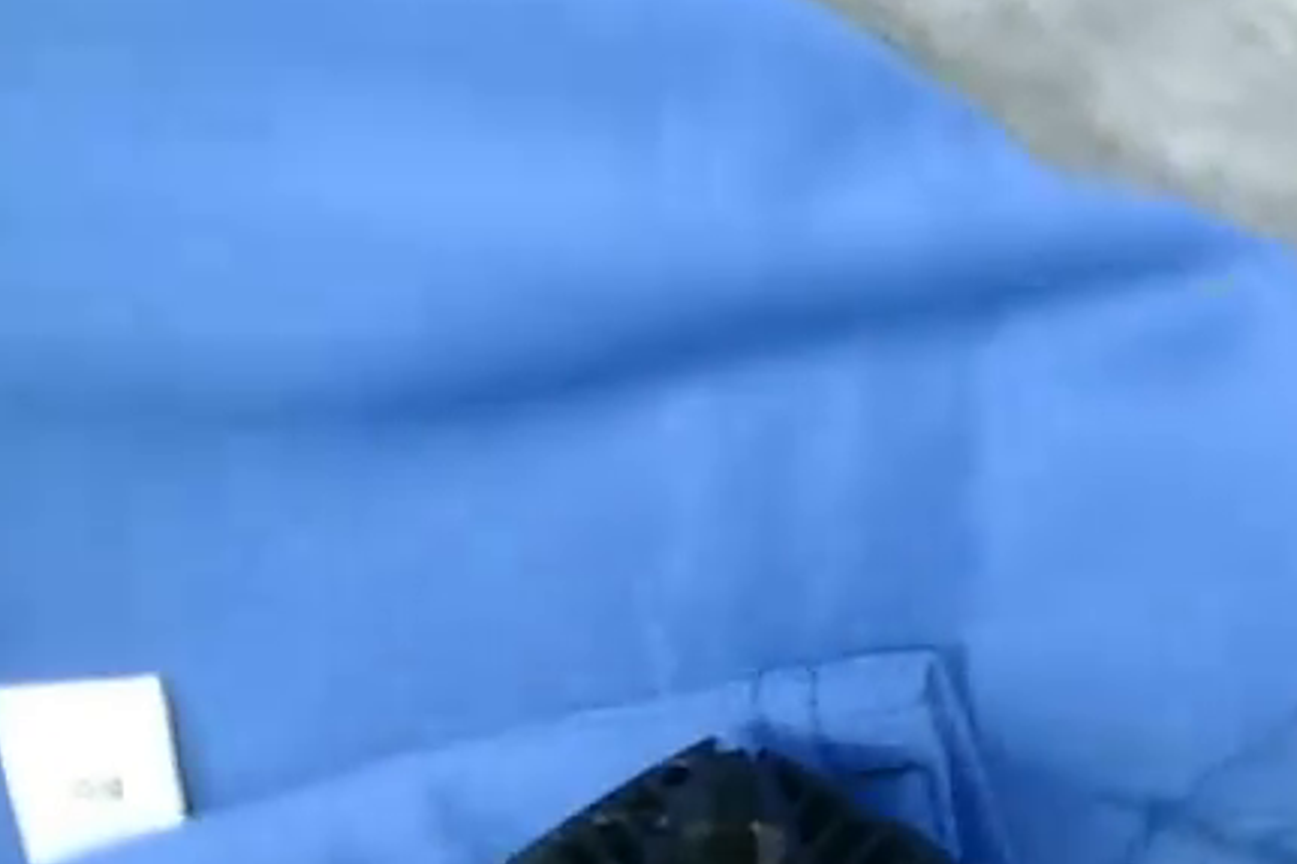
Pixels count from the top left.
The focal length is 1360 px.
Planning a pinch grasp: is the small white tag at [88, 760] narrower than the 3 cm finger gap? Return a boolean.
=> True
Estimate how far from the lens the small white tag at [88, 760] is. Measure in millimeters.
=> The depth is 140 mm.
